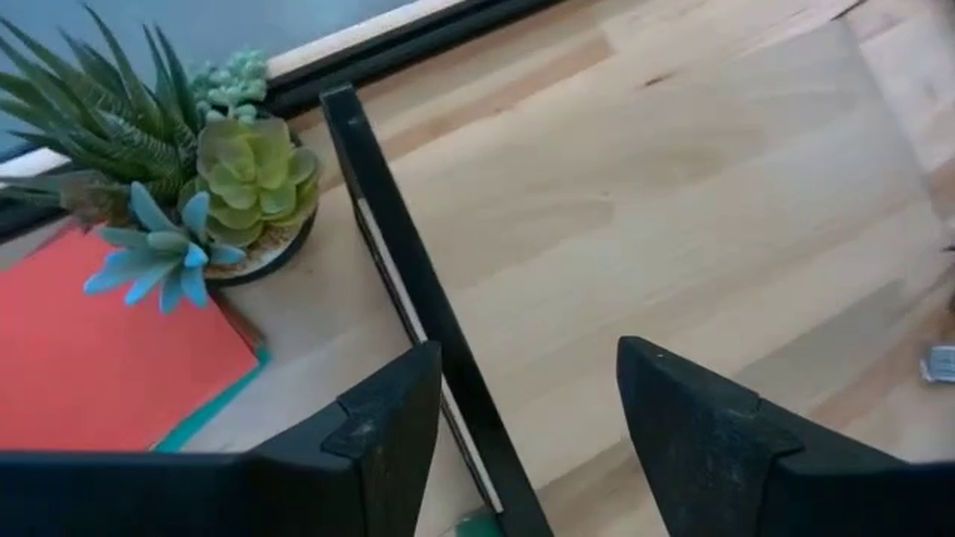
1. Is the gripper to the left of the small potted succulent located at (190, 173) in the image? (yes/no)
no
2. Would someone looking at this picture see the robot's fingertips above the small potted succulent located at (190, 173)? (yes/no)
No.
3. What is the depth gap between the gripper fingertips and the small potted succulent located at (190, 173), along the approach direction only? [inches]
Still 5.4 in.
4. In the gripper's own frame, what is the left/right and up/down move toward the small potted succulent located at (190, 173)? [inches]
Move 5.9 in left and 0.8 in up.
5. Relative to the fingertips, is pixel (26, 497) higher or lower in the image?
In the image, pixel (26, 497) appears lower than the fingertips.
